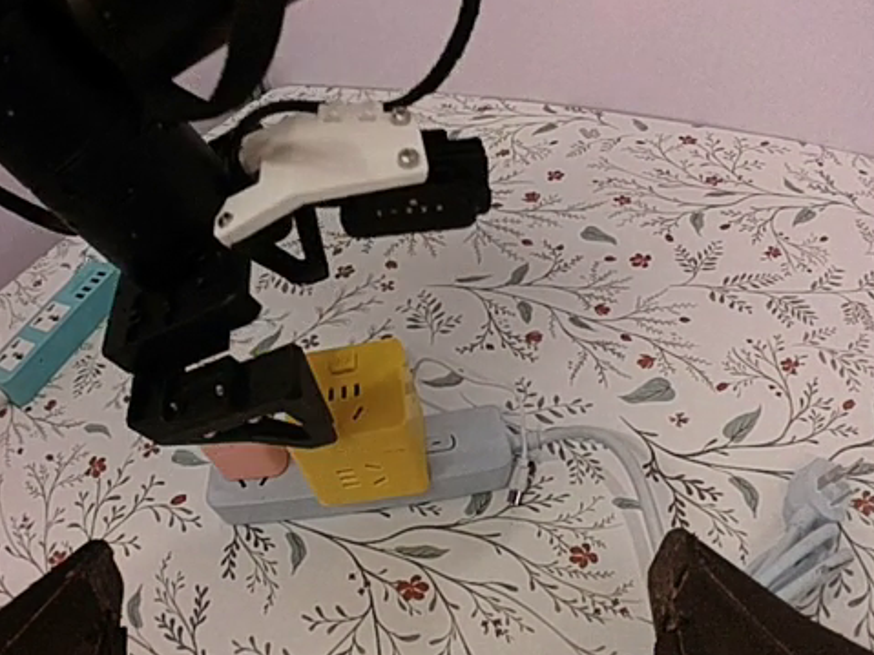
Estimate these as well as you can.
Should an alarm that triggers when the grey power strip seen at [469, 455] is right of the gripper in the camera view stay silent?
No
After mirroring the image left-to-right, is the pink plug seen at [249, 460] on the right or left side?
Right
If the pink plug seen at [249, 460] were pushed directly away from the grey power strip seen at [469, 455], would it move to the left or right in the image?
Left
